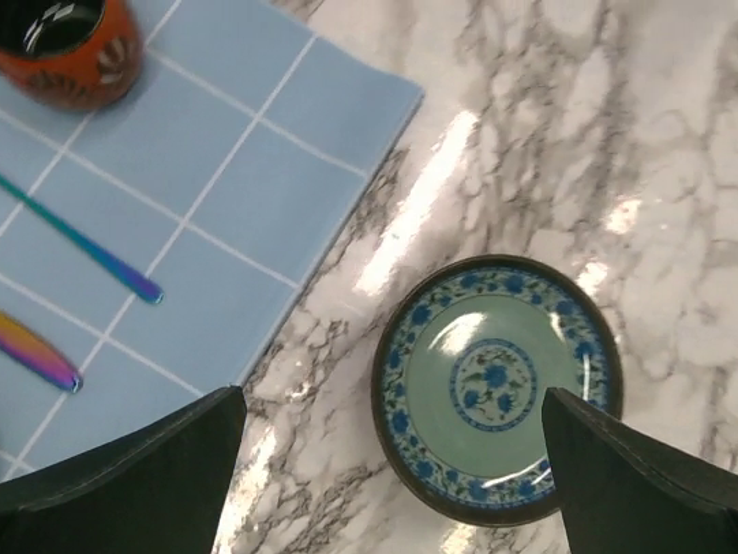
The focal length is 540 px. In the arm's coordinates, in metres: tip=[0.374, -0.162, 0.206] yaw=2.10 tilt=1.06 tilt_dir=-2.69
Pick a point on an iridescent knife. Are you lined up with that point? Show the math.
Iridescent knife: at (3, 330)
Spot straight below the gripper: (369, 415)
Gap right in the image ≈ -0.205 m
Gap up in the image ≈ 0.048 m
Image right, in the arm's axes = (cos(yaw), sin(yaw)) = (cos(2.10), sin(2.10)) = (-0.505, 0.863)
Image up, in the arm's axes = (-sin(yaw), cos(yaw)) = (-0.863, -0.505)
Move = gap right × image right + gap up × image up = -0.205 × (-0.505, 0.863) + 0.048 × (-0.863, -0.505) = (0.062, -0.201) m
Target = tip + move = (0.374, -0.162) + (0.062, -0.201) = (0.436, -0.363) m
Length of the move = √(0.062² + (-0.201)²) = 0.210 m
Lined up (within 0.02 m)? 0.210 ≥ 0.02, so no
